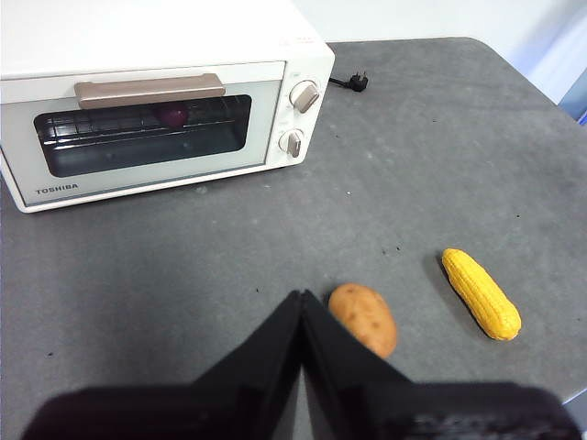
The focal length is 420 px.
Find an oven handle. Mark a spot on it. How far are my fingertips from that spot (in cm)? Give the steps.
Where the fingertips would meet: pixel (304, 320), depth ≈ 12.3 cm
Oven handle: pixel (94, 95), depth ≈ 36.7 cm
Forward = object depth − fingertip depth = 36.7 − 12.3 = 24.4 cm
Right of the fingertips ≈ -18.2 cm
Down from the fingertips ≈ -14.0 cm
Straight-line distance = √(forward² + right² + down²) = √(24.4² + (-18.2)² + (-14.0)²) = 33.5 cm
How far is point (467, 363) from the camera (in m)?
0.504
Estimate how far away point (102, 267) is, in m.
0.479
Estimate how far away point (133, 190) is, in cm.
51.4
